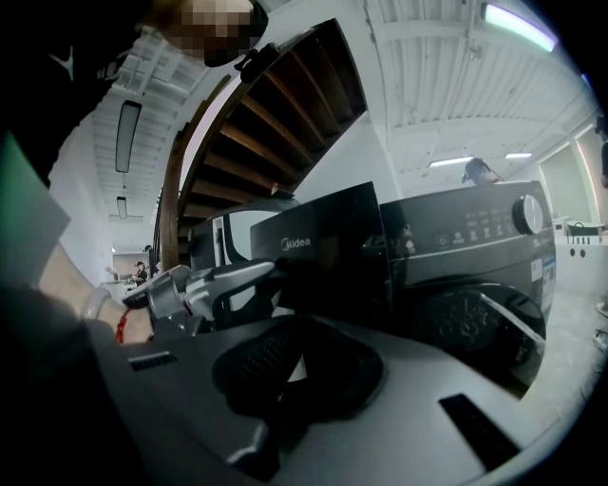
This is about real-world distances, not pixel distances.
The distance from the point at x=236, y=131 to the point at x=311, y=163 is 4 ft.
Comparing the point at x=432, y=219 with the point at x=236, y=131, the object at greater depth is the point at x=236, y=131.
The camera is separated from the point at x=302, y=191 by 6 ft.
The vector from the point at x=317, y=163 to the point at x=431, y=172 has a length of 12 ft.
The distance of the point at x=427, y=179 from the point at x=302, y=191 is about 13 ft.
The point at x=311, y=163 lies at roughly 6 ft from the camera.
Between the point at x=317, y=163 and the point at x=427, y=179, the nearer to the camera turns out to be the point at x=317, y=163.
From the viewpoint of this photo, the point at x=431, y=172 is 10 ft away.
